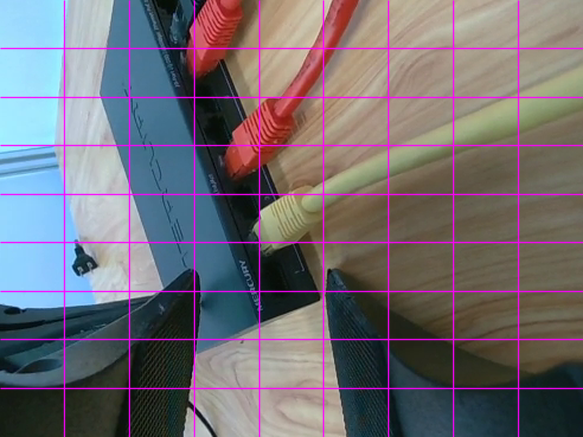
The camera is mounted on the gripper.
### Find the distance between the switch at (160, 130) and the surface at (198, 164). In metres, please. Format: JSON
{"estimate_m": 0.038}

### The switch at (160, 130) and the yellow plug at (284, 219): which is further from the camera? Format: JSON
{"estimate": "switch"}

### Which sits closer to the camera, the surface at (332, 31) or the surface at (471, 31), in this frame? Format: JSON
{"estimate": "surface at (471, 31)"}

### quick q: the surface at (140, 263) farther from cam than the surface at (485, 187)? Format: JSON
{"estimate": true}

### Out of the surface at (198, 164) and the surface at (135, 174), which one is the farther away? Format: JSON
{"estimate": "surface at (135, 174)"}

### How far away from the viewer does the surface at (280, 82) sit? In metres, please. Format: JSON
{"estimate_m": 0.153}

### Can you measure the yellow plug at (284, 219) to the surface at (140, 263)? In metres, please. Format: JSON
{"estimate_m": 0.277}

